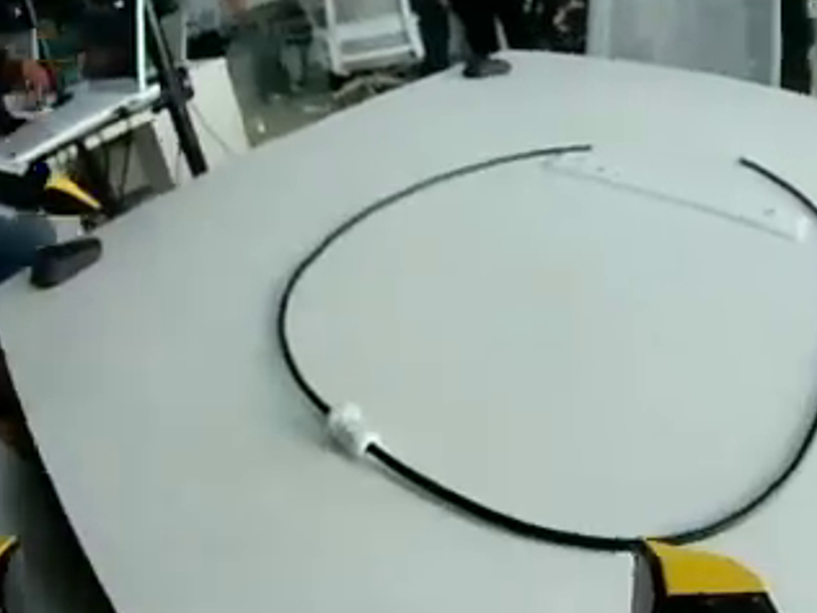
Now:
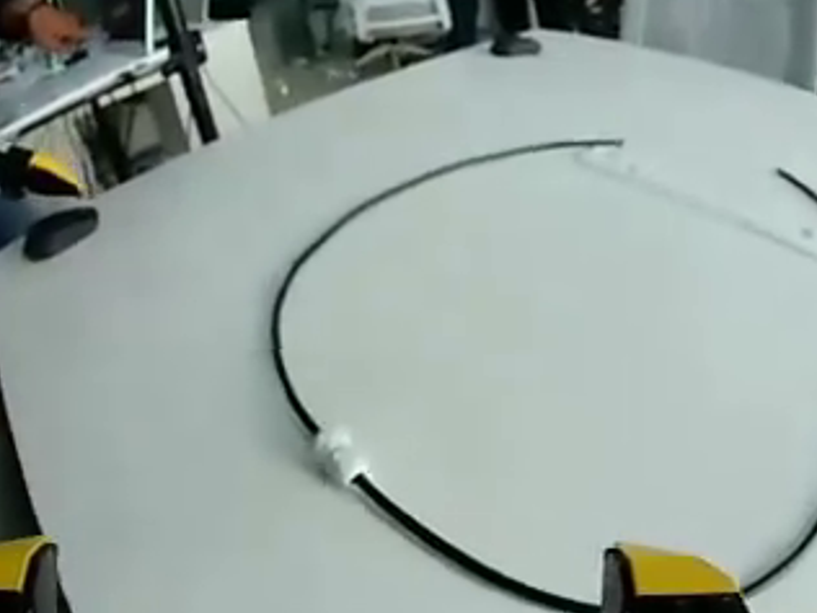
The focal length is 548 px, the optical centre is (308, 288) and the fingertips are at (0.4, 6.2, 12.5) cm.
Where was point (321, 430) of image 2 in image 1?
[332, 409]
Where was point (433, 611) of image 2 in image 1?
[450, 560]
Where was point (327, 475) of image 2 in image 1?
[342, 447]
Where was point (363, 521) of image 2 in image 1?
[379, 485]
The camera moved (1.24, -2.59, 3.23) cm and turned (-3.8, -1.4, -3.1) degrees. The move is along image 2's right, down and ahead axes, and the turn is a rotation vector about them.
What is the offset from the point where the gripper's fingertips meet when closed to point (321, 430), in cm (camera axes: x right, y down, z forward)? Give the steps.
In image 1: (332, 409)
Lens distortion: small
Corrected for the turn = (332, 409) rotated by (3.8, 1.4, 3.1) degrees = (340, 373)
Shift in y = 373 - 430 = -57 px
Pixels from centre = 373 - 288 = 85 px
Depth = (focal length * move down - pixels from centre * move ahead) / shift = (548 * (-2.59) - 85 * 3.23) / (-57) = (-1419.32 - 274.55) / (-57) = -1693.87 / (-57) = 29.7 cm
Right of the camera: about 0.7 cm
Down from the camera: about 7.9 cm
Offset = (right, down, depth) - fingertips = (0.7, 7.9, 29.7) - (0.4, 6.2, 12.5) = (0.3, 1.7, 17.2) cm
Would closing now pinch that exact spot? no
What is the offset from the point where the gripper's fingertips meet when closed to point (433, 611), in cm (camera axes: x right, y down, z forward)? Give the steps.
In image 1: (450, 560)
Lens distortion: too large to triangulate
Depth: about 20.8 cm
Right of the camera: about 5.5 cm
Down from the camera: about 14.3 cm
Offset = (right, down, depth) - fingertips = (5.5, 14.3, 20.8) - (0.4, 6.2, 12.5) = (5.1, 8.1, 8.3) cm
Would closing now pinch that exact spot? no
